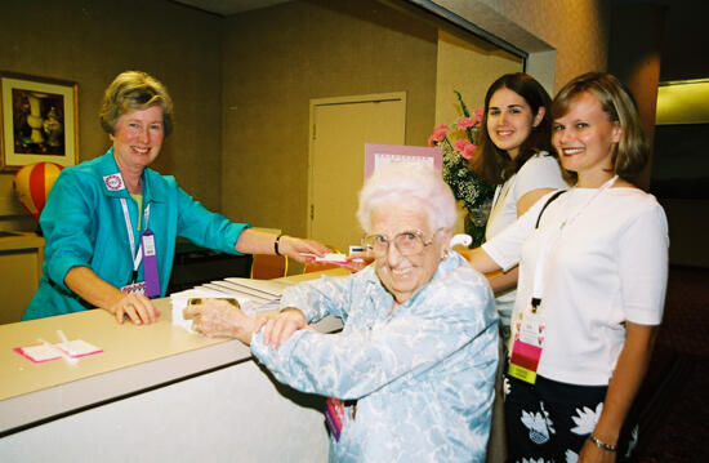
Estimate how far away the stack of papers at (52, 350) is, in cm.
104.8
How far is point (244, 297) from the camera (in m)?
1.453
